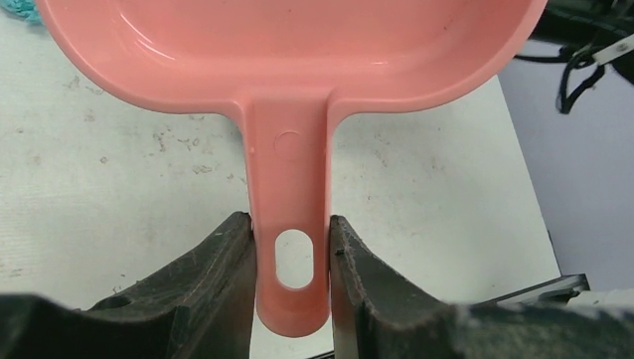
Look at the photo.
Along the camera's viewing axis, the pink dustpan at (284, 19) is 136 millimeters out.
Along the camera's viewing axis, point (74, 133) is 419 millimeters out.
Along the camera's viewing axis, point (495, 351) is 32 millimeters out.
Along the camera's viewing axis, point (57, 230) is 389 millimeters out.
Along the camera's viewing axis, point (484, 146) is 767 millimeters out.
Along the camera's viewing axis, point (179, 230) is 448 millimeters out.
